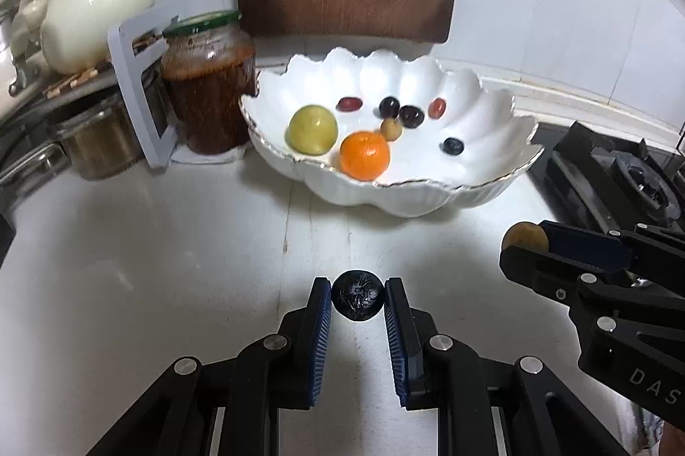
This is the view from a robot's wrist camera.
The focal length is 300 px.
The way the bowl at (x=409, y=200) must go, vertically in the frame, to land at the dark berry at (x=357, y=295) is down.
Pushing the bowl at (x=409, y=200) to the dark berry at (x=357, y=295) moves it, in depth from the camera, closer
